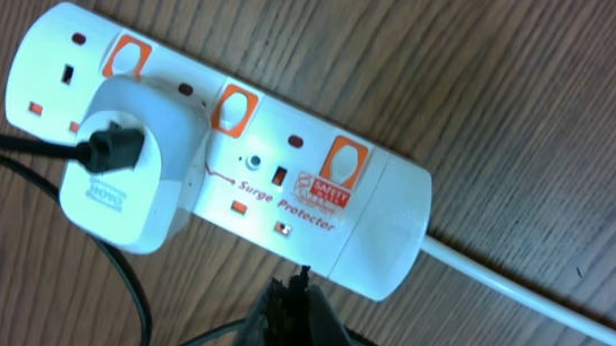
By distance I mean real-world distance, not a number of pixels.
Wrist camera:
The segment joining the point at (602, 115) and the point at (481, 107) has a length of 54 millimetres.
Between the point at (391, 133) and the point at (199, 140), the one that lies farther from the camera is the point at (391, 133).
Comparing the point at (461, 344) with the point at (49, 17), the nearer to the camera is the point at (49, 17).
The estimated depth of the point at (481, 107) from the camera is 173 millimetres.
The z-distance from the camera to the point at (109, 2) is 179 millimetres.
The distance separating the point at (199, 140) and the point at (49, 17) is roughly 95 millimetres.
